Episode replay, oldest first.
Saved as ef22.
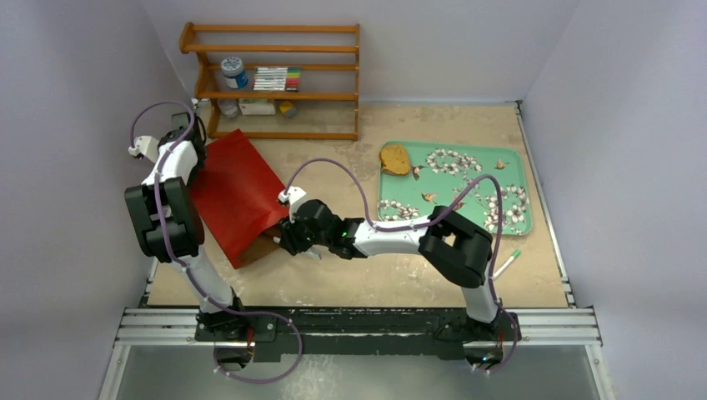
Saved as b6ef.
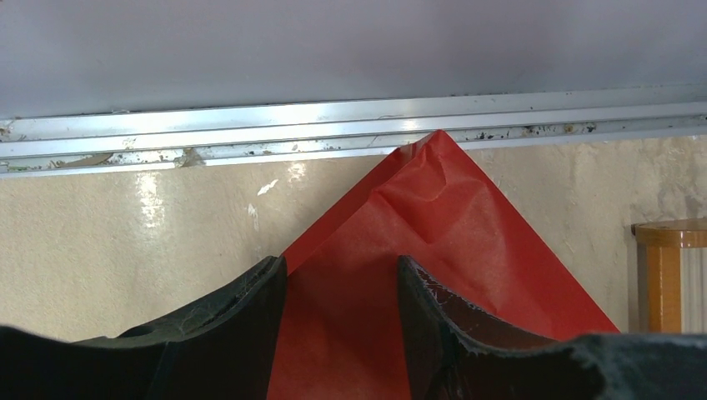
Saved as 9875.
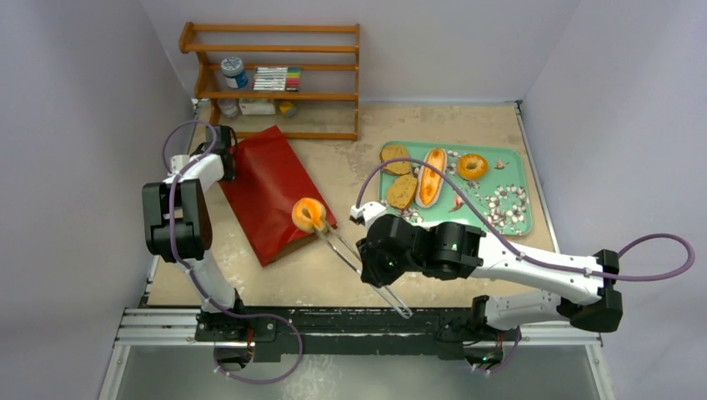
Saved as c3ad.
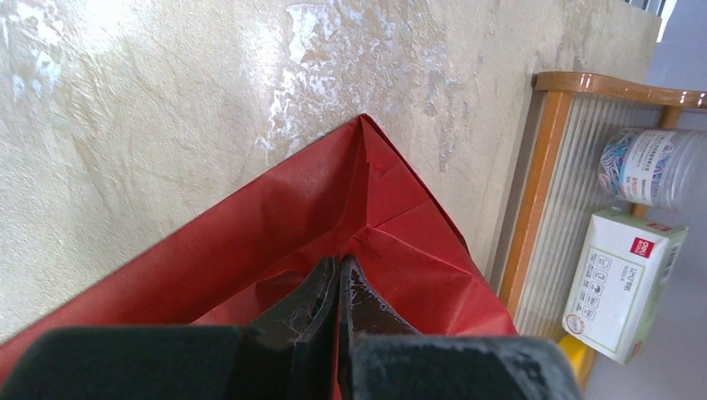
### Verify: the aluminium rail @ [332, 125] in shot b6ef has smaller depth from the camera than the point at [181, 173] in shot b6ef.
No

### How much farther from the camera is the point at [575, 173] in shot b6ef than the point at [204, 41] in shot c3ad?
110 millimeters

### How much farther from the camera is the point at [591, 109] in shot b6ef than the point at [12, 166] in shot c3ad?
153 millimeters

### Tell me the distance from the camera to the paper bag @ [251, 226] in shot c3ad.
About 167 millimeters

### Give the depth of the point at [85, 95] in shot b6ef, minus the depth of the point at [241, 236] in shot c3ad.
72 millimeters

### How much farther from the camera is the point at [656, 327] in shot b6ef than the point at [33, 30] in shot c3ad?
123 millimeters

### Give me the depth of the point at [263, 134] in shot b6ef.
About 246 millimeters

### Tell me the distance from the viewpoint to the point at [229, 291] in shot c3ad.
About 172 millimeters

